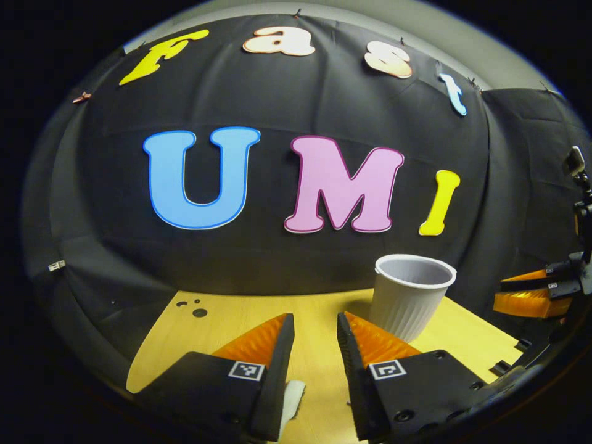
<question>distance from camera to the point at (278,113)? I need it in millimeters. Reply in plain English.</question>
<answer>The distance between the lens and the point at (278,113) is 386 millimeters.</answer>
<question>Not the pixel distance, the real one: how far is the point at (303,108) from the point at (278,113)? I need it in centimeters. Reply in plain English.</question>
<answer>The vector from the point at (303,108) to the point at (278,113) has a length of 5.9 centimeters.</answer>
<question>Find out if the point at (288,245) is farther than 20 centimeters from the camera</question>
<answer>yes</answer>
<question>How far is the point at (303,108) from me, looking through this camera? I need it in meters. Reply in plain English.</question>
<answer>The depth of the point at (303,108) is 0.389 meters.</answer>
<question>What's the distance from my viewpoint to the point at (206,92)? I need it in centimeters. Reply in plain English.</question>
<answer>The z-distance from the camera to the point at (206,92) is 33.5 centimeters.</answer>
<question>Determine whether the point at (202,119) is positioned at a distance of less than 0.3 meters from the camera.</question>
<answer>no</answer>
